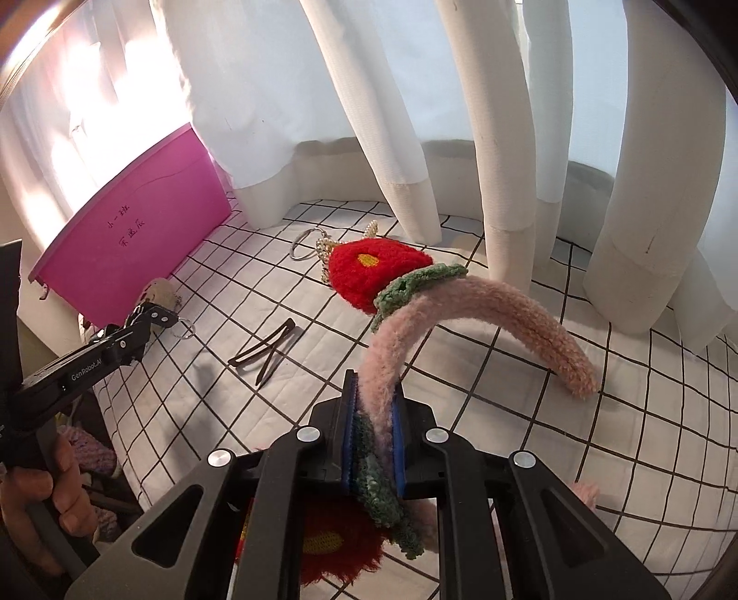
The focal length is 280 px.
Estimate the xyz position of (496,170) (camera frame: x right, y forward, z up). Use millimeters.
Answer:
(75, 142, 86)

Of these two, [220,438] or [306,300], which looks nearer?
[220,438]

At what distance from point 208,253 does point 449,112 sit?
36.5cm

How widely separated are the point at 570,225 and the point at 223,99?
1.344ft

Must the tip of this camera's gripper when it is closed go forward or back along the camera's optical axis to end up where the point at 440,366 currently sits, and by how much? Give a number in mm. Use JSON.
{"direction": "forward", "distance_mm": 62}

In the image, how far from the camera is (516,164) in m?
0.131

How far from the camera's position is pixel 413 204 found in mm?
238

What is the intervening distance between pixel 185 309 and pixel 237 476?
310mm

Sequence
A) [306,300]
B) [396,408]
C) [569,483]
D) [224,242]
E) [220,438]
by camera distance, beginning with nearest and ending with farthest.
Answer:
[396,408] < [569,483] < [220,438] < [306,300] < [224,242]

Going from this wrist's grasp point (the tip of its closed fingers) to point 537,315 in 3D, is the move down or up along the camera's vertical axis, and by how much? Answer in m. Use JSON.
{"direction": "up", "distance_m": 0.036}

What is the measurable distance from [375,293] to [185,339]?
0.810 ft

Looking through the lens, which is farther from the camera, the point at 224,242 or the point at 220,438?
the point at 224,242

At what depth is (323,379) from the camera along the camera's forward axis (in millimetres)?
205

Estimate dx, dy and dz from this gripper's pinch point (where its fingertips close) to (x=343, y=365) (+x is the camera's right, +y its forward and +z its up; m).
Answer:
(-0.021, 0.079, -0.001)

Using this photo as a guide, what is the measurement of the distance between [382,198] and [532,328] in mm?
256

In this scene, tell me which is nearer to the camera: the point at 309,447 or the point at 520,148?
the point at 309,447

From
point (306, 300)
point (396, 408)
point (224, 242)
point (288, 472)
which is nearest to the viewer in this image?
point (288, 472)

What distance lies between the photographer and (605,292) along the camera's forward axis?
0.168 meters

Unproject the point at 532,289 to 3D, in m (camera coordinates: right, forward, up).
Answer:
(0.137, 0.213, 0.021)

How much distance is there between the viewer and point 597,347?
166mm

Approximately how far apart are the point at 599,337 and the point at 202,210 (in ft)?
1.717

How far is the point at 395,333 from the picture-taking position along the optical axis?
0.119m

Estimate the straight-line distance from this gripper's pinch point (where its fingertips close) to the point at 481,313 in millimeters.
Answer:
67

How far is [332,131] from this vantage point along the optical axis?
0.292m

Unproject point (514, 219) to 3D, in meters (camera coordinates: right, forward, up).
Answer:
(0.093, 0.160, 0.061)

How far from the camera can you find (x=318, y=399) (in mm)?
195

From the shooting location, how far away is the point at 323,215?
34.7cm
